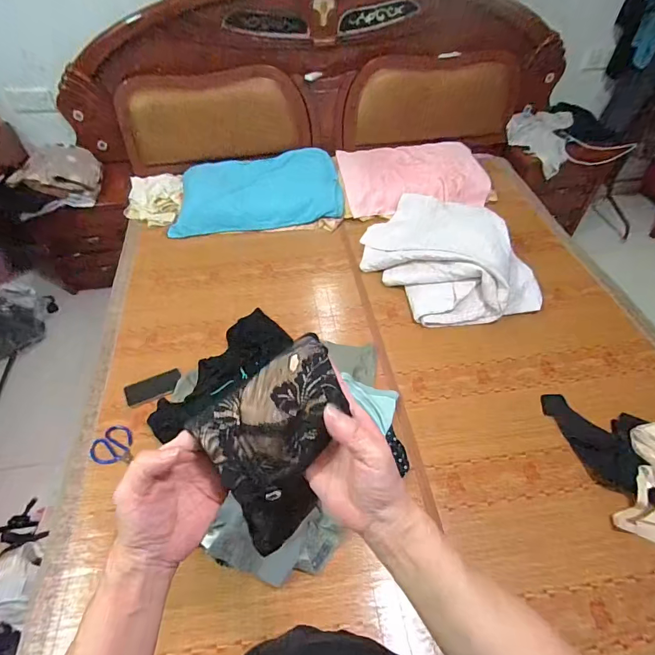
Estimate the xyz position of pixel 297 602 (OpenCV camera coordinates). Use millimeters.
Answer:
(-64, 581, 813)

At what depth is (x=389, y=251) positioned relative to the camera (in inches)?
58.51

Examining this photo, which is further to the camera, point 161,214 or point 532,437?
point 161,214

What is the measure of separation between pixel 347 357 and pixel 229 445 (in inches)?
34.18

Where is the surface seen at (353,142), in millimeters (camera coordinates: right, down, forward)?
(113, -828, 1828)

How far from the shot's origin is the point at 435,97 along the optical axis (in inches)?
75.38

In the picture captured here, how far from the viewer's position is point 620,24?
174.6 centimetres

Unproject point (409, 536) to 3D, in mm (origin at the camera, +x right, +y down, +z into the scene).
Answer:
(68, 174, 327)

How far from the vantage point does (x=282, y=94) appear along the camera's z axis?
179.8 centimetres

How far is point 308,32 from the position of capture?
163.3 cm

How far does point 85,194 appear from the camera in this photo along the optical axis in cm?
162.8

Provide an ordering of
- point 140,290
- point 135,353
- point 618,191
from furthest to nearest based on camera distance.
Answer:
point 618,191
point 140,290
point 135,353

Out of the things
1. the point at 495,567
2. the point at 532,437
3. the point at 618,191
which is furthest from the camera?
the point at 618,191

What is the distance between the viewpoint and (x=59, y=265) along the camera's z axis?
1821 millimetres

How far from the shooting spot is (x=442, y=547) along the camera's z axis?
0.325m

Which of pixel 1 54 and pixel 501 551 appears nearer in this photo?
pixel 501 551

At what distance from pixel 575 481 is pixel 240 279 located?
1.176 m

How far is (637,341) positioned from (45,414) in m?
2.320

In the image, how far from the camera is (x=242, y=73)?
5.761 ft

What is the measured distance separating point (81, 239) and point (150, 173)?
44.7 centimetres

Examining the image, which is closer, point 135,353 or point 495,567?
point 495,567

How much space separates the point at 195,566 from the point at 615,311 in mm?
1361

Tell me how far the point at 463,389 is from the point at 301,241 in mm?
836
